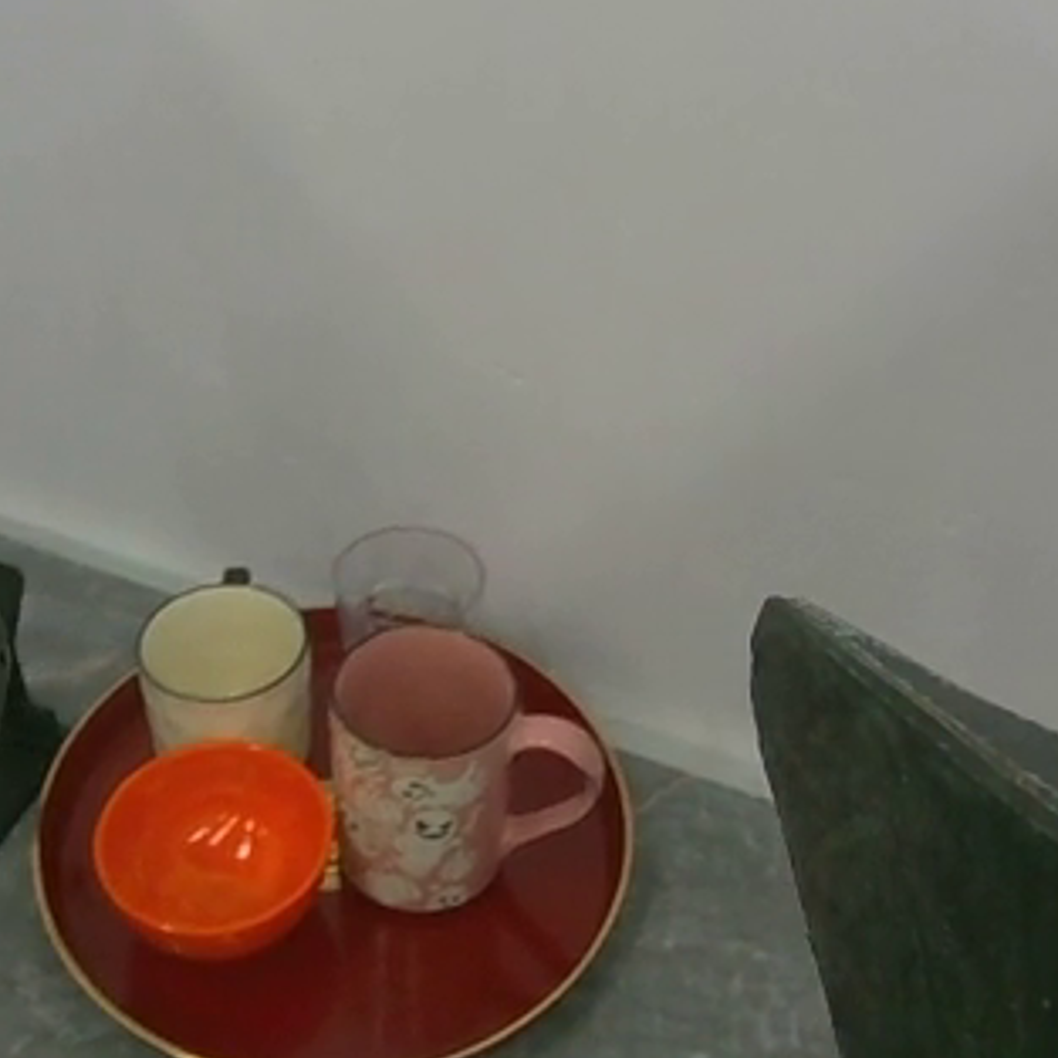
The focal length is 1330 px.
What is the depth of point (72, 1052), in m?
0.593
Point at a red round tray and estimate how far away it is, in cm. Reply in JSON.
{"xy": [380, 995], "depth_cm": 60.9}
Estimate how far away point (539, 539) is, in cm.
73.9
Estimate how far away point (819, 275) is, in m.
0.588
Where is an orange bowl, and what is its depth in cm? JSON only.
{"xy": [214, 836], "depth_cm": 64.7}
